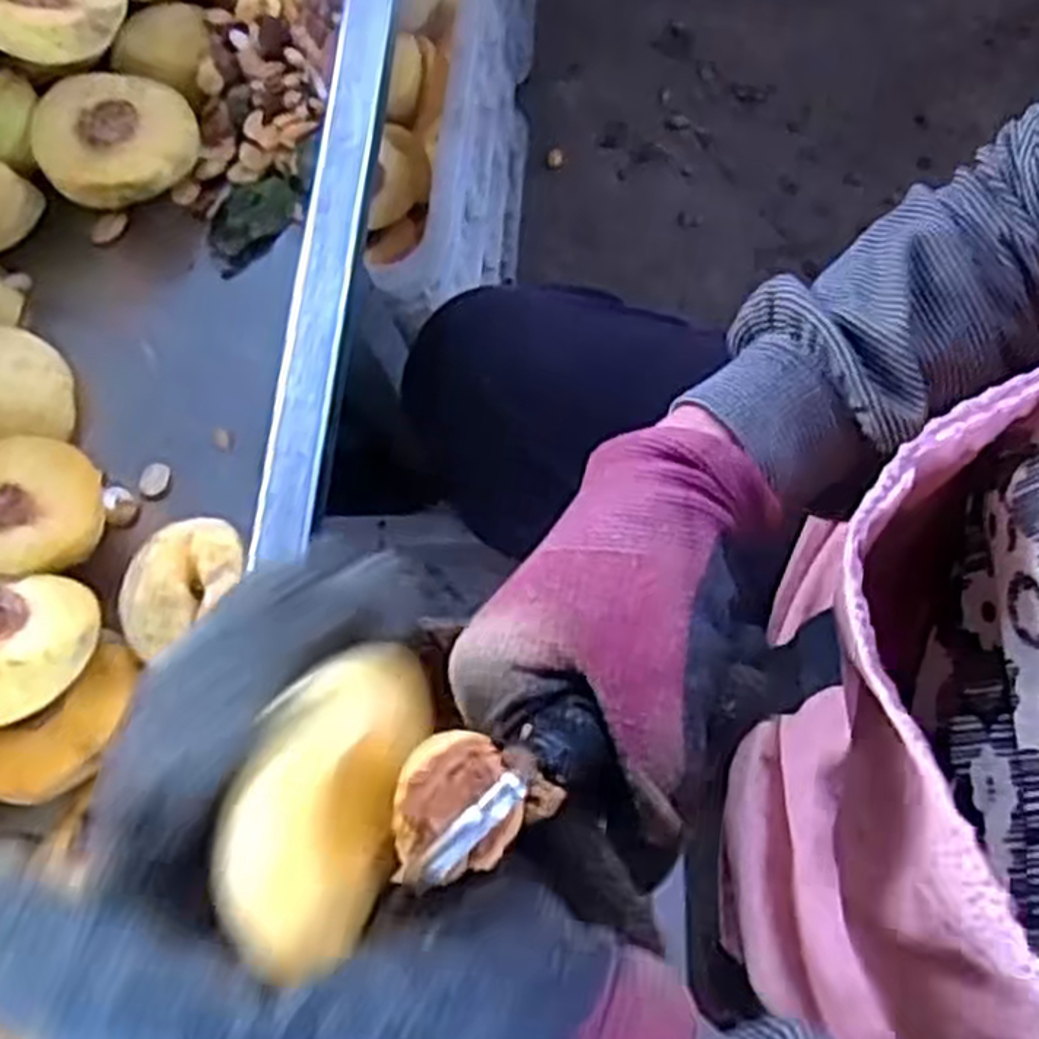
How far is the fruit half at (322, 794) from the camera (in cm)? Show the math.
Edges: (373, 645), (273, 985)
True size ≈ 7.5 cm
Size in the image = √((373 − 273)² + (985 − 645)²) = 354 px
Focal length ≈ 1040 px
Distance = focal length × true size ÷ size in the image = 1040 × 7.5 ÷ 354 = 22.0 cm
